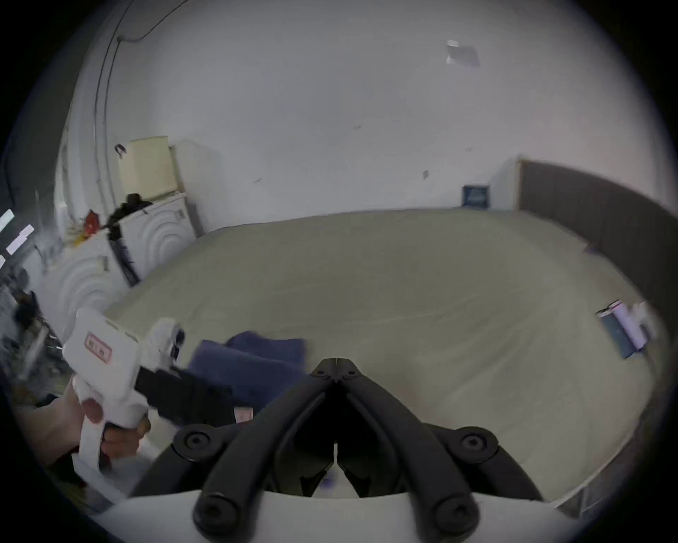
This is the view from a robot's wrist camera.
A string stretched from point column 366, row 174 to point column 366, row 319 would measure 905 mm.
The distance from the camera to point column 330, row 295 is 404 mm.
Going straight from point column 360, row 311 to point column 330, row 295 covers 80 mm.
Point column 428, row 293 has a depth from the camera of 362 mm.
